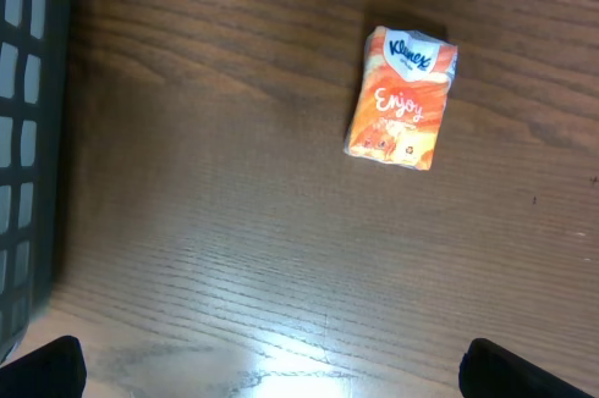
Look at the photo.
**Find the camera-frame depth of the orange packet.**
0.227 m

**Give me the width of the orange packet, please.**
0.049 m

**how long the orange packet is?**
0.076 m

